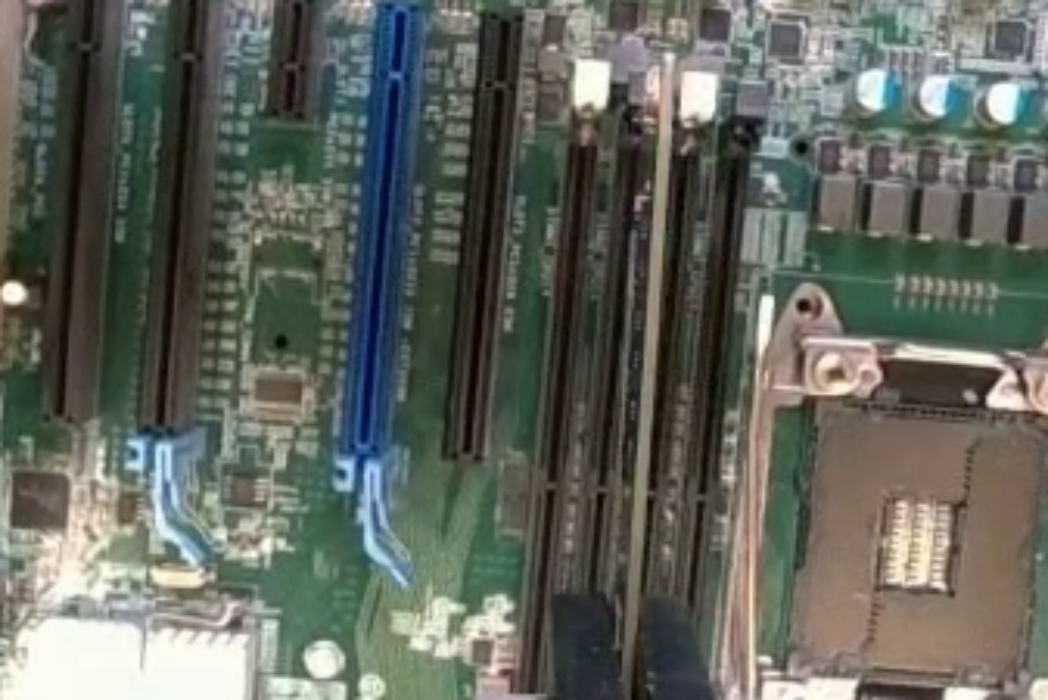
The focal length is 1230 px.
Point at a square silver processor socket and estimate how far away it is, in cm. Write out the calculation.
Position in the image: (922, 539)
Edge pixels: (903, 682), (935, 345)
Size in the image = √((935 - 903)² + (682 - 345)²) = 339 px
Actual size ≈ 7.1 cm
Distance = focal length × actual size / size in the image = 1230 × 7.1 / 339 = 25.8 cm
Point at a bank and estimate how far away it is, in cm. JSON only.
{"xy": [710, 365], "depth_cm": 24.9}
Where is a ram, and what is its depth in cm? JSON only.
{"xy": [635, 396], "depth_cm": 24.8}
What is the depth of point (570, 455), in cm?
24.9
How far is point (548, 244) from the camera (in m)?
0.250
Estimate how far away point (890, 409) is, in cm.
25.0
